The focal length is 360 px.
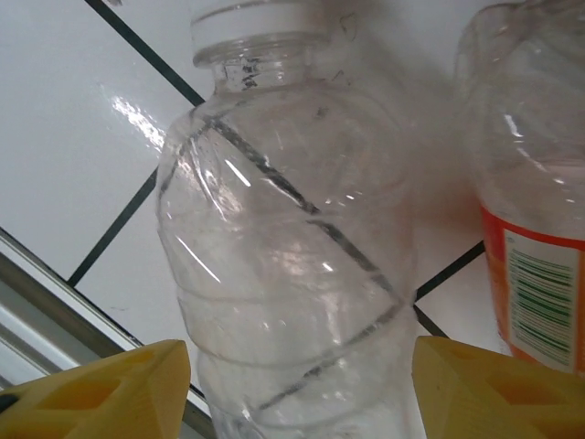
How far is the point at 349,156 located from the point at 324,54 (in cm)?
3.3

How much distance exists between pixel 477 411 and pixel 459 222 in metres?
0.07

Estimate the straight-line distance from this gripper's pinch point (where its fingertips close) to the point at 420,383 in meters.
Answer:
0.03

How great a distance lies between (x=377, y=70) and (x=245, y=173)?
0.172ft

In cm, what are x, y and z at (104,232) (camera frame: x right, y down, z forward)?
(-7.5, 0.4, 14.3)

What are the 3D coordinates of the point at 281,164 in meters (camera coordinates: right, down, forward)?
(-0.003, -0.019, 0.118)

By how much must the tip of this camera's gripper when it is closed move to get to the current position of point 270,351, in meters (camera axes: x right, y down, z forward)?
(-0.010, 0.014, 0.043)

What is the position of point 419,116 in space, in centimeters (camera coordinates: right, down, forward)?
(4.0, -3.4, 11.4)

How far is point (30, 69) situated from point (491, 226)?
0.15 m

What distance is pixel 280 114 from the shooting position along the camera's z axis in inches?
4.58

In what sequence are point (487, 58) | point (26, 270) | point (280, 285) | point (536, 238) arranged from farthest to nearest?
1. point (26, 270)
2. point (280, 285)
3. point (487, 58)
4. point (536, 238)

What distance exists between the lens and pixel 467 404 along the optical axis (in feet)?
0.21

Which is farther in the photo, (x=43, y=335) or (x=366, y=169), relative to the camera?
(x=43, y=335)

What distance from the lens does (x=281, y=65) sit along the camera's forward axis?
0.11 m

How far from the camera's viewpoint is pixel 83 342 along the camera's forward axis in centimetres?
16.4

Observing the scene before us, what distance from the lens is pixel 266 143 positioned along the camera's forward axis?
0.12 m

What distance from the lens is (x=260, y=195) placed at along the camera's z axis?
0.394 ft

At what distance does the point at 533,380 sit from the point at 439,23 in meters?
0.10

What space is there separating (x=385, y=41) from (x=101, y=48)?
0.09 m

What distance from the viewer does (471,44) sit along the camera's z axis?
0.10 meters

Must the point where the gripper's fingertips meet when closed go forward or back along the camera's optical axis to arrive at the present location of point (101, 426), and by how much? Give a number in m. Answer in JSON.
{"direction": "back", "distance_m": 0.038}

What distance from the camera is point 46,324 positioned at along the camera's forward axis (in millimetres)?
162

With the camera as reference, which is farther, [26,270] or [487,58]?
[26,270]

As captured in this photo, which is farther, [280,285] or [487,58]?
[280,285]

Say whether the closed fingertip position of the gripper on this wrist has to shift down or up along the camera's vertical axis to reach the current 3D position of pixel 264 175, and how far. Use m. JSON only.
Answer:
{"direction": "up", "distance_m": 0.050}

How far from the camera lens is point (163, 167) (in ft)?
0.42

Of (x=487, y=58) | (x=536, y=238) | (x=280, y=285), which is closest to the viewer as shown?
(x=536, y=238)
